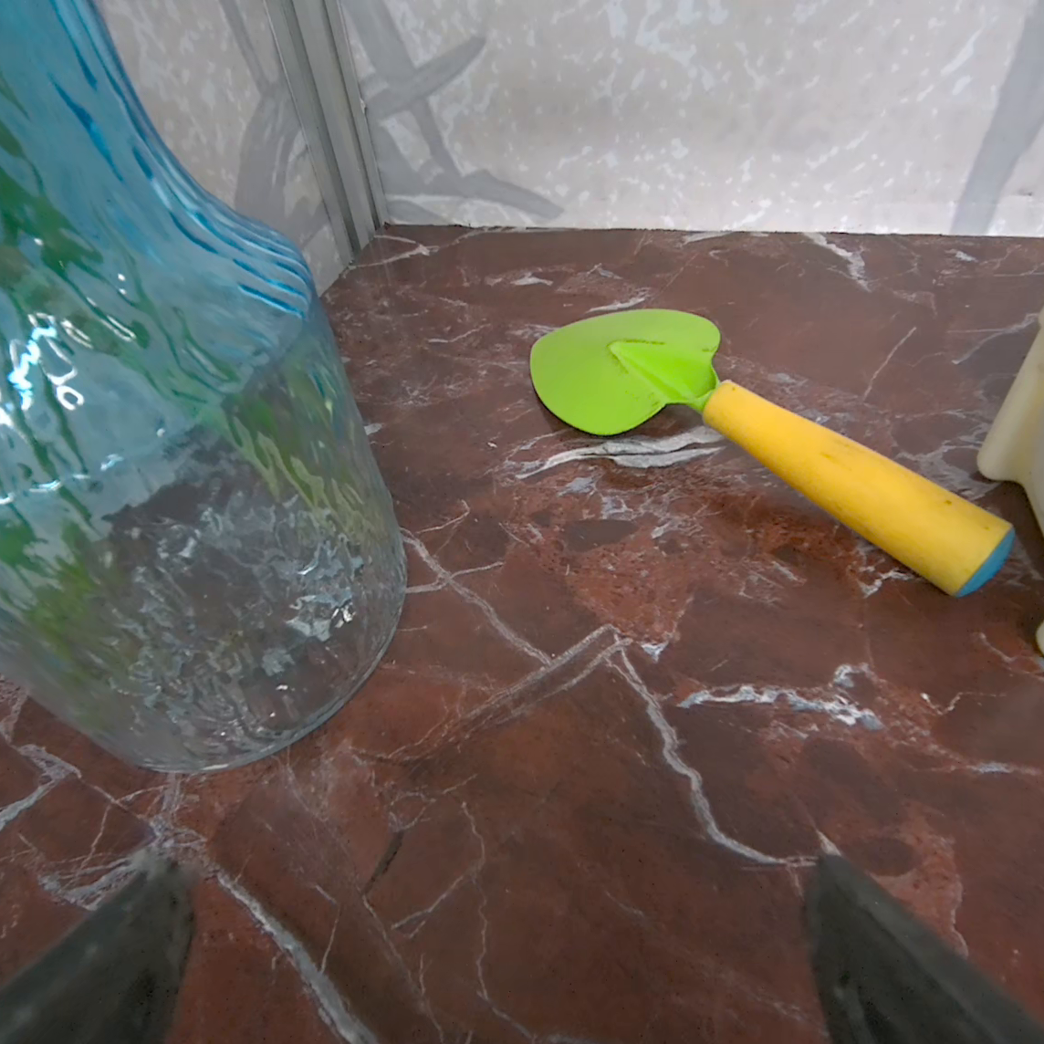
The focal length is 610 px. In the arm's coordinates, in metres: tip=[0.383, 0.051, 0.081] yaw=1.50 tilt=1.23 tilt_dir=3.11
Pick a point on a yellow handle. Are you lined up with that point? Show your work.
Yellow handle: pixel (741, 437)
Going straight down, the gripper lands at: (531, 988)
Gap right in the picture: about 0.085 m
Gap up in the picture: about 0.152 m
Picture right, in the arm's axes = (cos(yaw), sin(yaw)) = (cos(1.50), sin(1.50)) = (0.071, 0.997)
Picture up, in the arm's axes = (-sin(yaw), cos(yaw)) = (-0.997, 0.071)
Move = gap right * picture right + gap up * picture up = 0.085 * (0.071, 0.997) + 0.152 * (-0.997, 0.071) = (-0.146, 0.096) m
Target = tip + move = (0.383, 0.051) + (-0.146, 0.096) = (0.237, 0.147) m
Distance to move = sqrt((-0.146)^2 + 0.096^2) = 0.175 m
Lined up (within 0.02 m)? 0.175 >= 0.02, so no
